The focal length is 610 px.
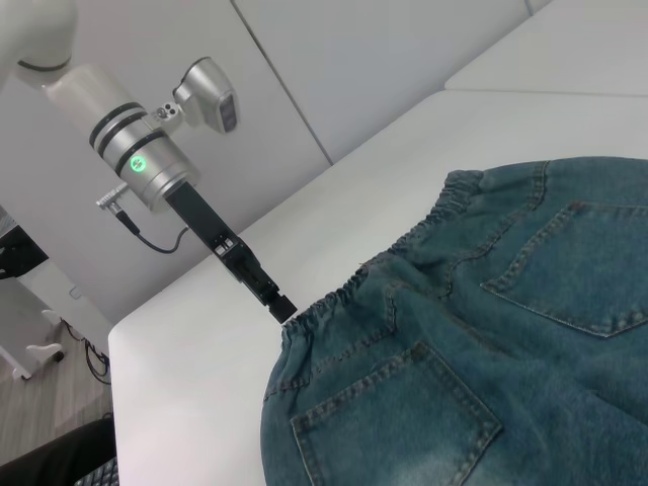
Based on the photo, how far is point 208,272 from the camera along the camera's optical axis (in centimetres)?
84.9

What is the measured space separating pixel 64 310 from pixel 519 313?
1493 mm

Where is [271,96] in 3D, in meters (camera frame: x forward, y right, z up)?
(0.878, -0.084, 0.212)

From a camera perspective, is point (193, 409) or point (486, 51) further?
point (486, 51)

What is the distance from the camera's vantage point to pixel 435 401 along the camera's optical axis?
15.59 inches

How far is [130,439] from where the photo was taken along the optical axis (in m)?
0.591

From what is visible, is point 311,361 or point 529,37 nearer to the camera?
point 311,361

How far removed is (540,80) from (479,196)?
275 mm

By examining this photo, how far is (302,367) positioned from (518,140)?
0.344 meters

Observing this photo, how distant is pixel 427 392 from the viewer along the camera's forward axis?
1.331 feet

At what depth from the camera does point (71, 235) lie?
0.850m

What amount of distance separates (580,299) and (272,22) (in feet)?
1.962

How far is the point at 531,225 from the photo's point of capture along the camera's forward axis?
1.630 feet

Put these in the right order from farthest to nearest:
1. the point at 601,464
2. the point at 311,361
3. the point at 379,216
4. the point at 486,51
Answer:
the point at 486,51
the point at 379,216
the point at 311,361
the point at 601,464

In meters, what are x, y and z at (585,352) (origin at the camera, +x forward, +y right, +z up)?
(0.366, 0.151, -0.064)

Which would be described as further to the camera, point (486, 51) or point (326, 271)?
point (486, 51)

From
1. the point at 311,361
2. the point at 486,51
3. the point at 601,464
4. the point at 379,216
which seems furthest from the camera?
the point at 486,51

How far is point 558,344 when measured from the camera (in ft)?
1.257

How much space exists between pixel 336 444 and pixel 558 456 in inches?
5.95

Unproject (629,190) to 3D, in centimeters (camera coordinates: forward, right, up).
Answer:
(46.1, 22.2, 4.0)

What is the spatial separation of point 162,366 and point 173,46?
1.348 feet

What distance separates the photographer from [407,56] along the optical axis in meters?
0.923

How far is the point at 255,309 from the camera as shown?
67.2cm
